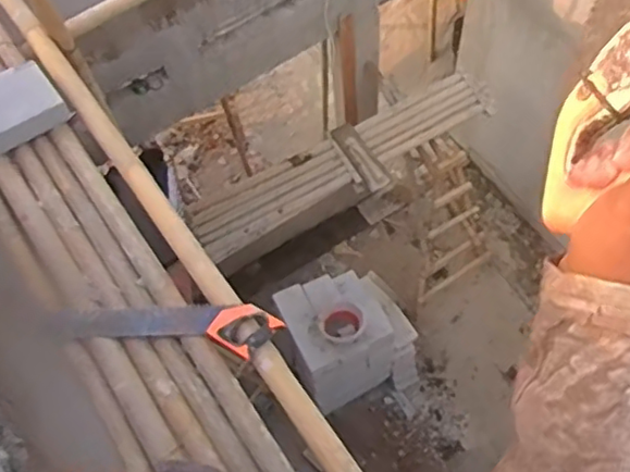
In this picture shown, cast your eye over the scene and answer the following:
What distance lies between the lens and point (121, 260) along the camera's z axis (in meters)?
1.650

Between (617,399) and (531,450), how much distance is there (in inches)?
2.03

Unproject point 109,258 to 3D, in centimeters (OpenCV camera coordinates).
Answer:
(-50.5, 5.5, 165.8)

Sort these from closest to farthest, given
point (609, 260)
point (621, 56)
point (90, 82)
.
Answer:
1. point (609, 260)
2. point (621, 56)
3. point (90, 82)

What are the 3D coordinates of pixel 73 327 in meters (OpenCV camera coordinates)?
(-0.538, 0.205, 1.506)

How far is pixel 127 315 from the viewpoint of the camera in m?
1.535

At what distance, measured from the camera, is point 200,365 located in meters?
1.489

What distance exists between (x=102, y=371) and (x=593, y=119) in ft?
4.357

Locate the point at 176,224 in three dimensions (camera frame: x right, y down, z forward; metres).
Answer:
(-0.336, -0.028, 1.639)

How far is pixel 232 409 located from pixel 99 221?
0.600m

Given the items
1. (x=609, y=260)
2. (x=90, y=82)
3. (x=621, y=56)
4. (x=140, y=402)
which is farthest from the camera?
(x=90, y=82)

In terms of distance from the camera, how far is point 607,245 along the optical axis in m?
0.302

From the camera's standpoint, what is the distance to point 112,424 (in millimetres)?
1453

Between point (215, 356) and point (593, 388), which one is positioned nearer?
point (593, 388)

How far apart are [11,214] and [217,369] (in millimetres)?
694

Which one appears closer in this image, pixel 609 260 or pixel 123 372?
pixel 609 260

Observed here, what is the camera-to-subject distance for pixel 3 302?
5.676ft

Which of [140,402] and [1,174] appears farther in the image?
[1,174]

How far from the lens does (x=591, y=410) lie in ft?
1.014

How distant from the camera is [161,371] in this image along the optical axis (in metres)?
1.486

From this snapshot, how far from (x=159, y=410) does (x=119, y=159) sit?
2.138 feet

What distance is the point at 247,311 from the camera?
1.513 m

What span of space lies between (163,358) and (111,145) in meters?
0.622
